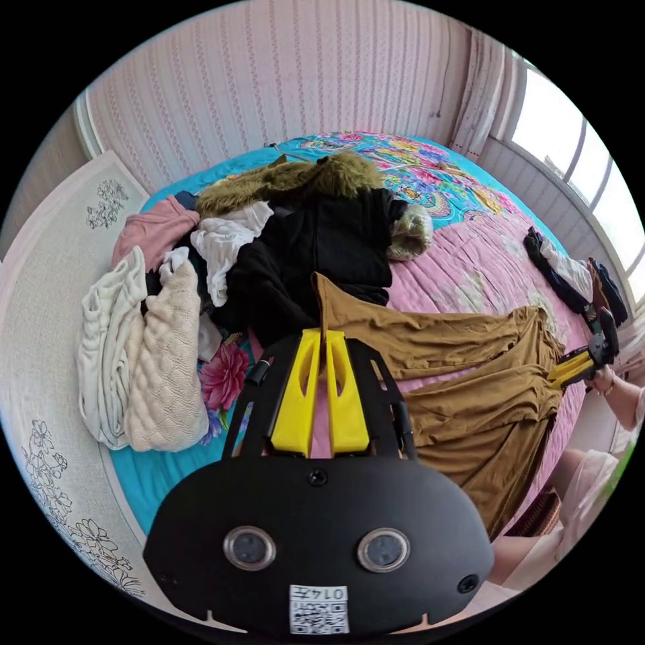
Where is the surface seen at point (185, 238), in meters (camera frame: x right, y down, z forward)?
(-0.387, -0.250, 0.404)

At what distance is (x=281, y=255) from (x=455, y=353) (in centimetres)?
38.8

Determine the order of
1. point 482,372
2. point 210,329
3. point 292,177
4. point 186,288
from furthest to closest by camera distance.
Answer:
1. point 292,177
2. point 210,329
3. point 482,372
4. point 186,288

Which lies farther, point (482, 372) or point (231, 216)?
point (231, 216)

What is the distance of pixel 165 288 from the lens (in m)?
0.25

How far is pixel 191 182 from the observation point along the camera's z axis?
659 mm

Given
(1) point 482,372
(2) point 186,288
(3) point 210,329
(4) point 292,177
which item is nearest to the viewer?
(2) point 186,288

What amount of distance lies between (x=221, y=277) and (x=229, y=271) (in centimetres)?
2.0

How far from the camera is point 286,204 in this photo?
0.39 metres

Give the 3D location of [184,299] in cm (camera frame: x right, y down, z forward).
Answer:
(-21.7, -4.6, 24.3)

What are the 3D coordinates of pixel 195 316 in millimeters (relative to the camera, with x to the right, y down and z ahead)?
(-200, -20, 254)

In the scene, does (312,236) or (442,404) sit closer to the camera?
(442,404)

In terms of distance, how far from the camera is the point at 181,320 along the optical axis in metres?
0.23

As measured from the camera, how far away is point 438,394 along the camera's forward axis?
0.923ft

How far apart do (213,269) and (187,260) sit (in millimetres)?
70

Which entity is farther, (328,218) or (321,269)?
(328,218)

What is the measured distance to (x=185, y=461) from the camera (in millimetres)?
252

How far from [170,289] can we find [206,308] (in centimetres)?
14.5

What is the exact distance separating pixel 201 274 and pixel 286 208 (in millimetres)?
257

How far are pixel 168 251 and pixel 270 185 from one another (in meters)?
0.30

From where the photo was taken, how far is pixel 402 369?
30.0 cm

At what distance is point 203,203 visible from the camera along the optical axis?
0.39m

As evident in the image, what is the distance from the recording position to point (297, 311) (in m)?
0.28
